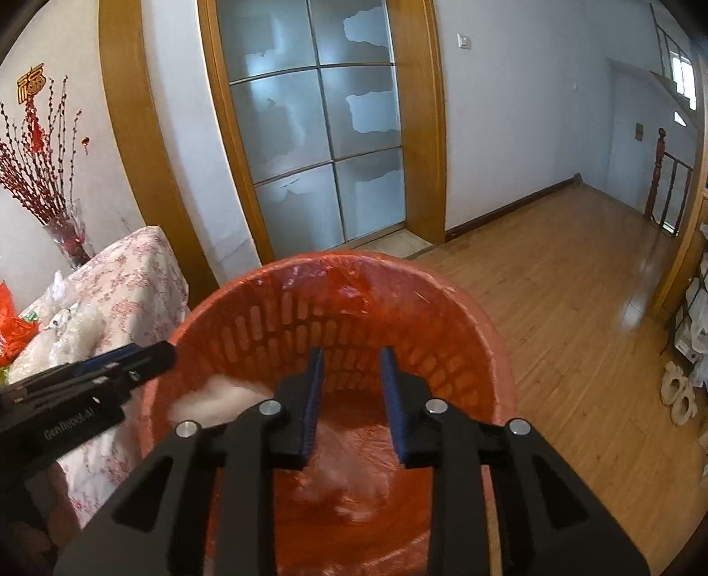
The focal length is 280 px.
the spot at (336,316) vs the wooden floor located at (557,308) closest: spot at (336,316)
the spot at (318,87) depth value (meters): 1.076
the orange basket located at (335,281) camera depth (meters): 0.284
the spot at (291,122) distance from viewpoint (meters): 1.118
